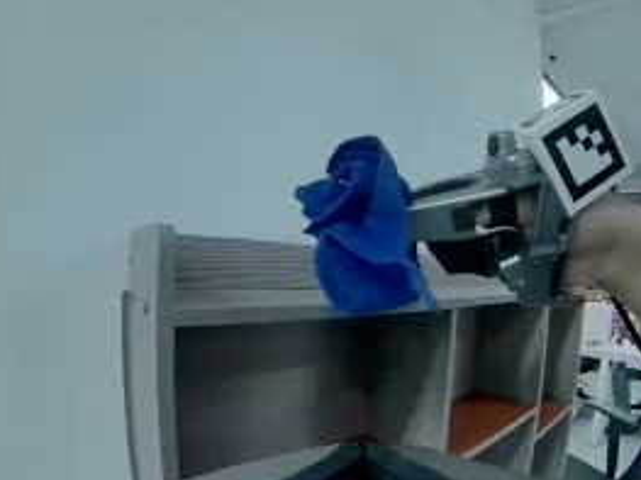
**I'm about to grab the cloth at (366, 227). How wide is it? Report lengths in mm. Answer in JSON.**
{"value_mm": 71}

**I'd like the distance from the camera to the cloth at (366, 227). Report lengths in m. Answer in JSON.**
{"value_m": 0.251}

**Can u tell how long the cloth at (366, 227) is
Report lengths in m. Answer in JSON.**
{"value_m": 0.134}

